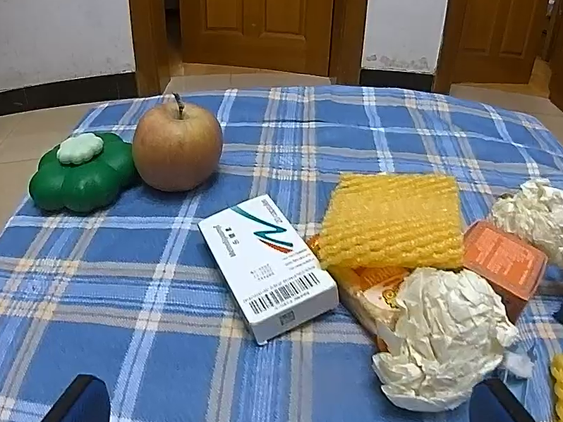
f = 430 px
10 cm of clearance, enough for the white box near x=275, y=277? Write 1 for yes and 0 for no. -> 1
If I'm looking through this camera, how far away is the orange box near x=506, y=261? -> The camera sees the orange box near x=506, y=261 at a depth of 21.2 cm.
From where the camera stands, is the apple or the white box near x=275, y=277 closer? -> Looking at the apple and the white box near x=275, y=277, what sits nearer the lens is the white box.
